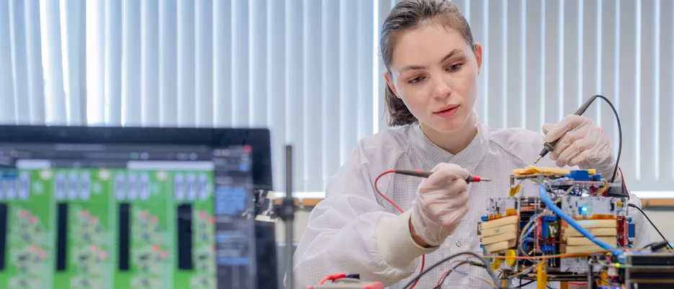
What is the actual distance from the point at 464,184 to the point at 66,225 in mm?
577

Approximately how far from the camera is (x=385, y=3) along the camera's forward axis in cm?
263

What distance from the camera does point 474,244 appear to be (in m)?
1.33

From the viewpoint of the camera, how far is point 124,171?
60 cm

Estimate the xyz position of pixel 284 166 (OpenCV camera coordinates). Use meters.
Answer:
(-0.05, 0.02, 0.61)

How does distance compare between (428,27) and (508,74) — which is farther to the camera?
(508,74)

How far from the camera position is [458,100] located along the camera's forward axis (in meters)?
1.25

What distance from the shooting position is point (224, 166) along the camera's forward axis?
0.62m

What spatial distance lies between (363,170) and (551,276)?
621 millimetres

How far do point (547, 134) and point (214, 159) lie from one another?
0.86 m

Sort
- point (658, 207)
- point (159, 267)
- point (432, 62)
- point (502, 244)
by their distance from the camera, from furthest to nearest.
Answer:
1. point (658, 207)
2. point (432, 62)
3. point (502, 244)
4. point (159, 267)

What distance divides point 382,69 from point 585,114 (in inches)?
34.2

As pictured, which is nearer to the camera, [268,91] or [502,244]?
[502,244]

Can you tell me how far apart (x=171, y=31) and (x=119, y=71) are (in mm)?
284

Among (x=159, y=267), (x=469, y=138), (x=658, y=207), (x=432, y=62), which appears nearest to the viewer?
(x=159, y=267)

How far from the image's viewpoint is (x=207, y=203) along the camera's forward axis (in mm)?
608

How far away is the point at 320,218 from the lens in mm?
1257

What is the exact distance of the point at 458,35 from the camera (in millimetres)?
1273

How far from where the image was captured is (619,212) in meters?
0.87

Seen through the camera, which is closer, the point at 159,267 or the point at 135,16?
the point at 159,267

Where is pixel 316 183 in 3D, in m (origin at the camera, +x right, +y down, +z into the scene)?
(-0.09, 0.17, 2.63)

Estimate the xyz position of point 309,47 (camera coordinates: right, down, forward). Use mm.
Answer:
(-119, -415, 2646)

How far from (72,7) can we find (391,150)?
187 centimetres
